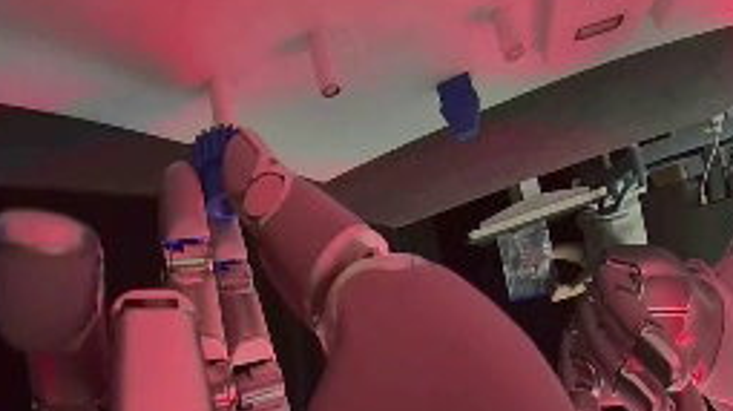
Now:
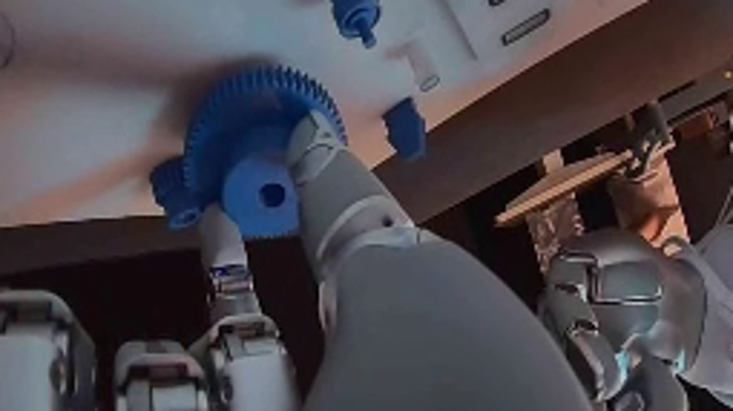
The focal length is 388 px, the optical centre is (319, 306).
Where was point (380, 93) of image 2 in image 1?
[444, 60]
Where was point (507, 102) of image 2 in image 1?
[537, 107]
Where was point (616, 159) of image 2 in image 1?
[589, 195]
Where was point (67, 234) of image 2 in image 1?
[67, 144]
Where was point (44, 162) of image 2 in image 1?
[82, 14]
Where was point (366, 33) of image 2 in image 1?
out of view
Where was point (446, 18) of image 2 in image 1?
out of view
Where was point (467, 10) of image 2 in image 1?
out of view
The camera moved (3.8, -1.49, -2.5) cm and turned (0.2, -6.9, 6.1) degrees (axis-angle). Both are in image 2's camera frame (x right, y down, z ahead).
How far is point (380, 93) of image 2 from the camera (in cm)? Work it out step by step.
In image 1: (444, 60)
Lens distortion: too large to triangulate
Estimated depth: about 17.8 cm
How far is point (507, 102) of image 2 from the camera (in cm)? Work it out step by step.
In image 1: (537, 107)
Lens distortion: too large to triangulate
Estimated depth: about 25.5 cm
